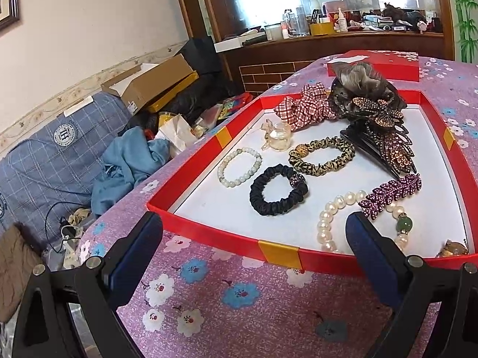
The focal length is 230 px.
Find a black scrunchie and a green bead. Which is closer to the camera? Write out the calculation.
Black scrunchie: at (296, 179), depth: about 19.1 cm
Green bead: at (404, 222), depth: about 12.5 cm
Compare the depths: 12.5 < 19.1
Closer to the camera: green bead
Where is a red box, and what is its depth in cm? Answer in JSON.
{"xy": [396, 65], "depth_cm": 40.9}
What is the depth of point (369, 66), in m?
0.211
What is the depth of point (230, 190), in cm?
21.8
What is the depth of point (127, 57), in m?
1.273
